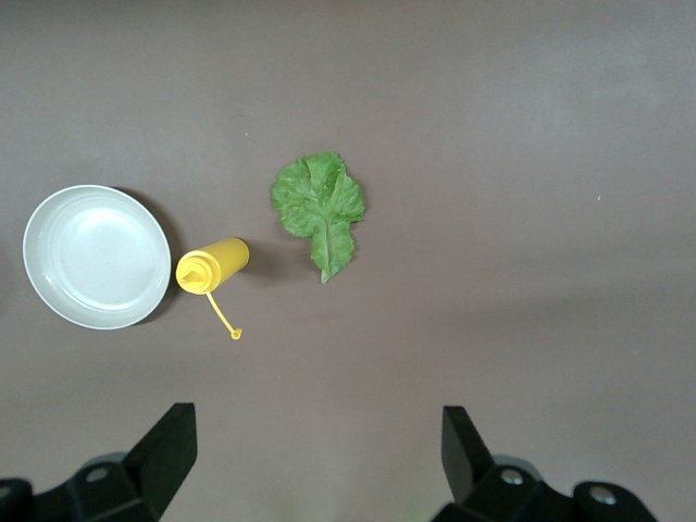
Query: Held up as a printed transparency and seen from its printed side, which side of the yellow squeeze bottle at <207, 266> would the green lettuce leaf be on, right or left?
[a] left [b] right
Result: [b]
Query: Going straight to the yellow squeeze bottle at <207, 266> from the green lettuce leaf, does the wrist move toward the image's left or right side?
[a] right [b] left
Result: [b]
